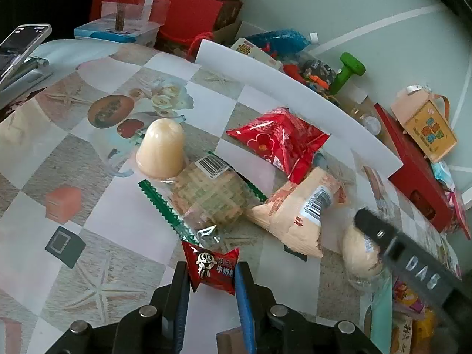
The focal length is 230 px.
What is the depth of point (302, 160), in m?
0.184
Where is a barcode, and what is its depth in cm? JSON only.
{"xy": [317, 203], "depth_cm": 14.9}
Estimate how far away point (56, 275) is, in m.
0.113
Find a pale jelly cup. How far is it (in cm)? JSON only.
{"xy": [160, 148], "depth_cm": 14.8}
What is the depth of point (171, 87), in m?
0.225
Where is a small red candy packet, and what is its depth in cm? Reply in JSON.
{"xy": [211, 267], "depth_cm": 11.2}
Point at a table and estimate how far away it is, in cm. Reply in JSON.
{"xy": [25, 185], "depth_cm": 12.7}
